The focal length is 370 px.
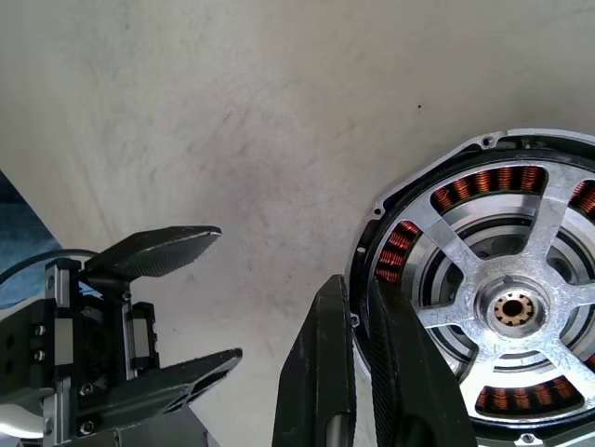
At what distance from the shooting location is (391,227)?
3.95 inches

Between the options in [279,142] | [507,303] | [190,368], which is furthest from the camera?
[279,142]

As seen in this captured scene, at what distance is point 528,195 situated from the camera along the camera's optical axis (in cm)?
9.4

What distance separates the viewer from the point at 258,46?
0.201 m

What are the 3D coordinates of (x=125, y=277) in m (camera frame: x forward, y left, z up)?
(0.169, 0.079, -0.027)

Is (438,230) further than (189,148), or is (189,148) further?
(189,148)

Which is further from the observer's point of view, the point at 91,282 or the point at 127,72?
the point at 127,72

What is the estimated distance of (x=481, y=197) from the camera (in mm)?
97

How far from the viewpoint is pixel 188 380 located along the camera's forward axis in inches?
5.10

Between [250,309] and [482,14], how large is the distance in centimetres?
19.9

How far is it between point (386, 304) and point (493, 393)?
48 mm

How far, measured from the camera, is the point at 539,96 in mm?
143

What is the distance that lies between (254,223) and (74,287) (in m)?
0.102

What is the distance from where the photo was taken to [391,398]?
64mm

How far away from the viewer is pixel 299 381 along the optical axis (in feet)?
0.213

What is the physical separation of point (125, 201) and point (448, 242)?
0.256 m

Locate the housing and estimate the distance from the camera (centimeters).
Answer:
(507, 308), 9.1 centimeters

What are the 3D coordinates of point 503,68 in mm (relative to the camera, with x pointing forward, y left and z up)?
(147, -85, 62)
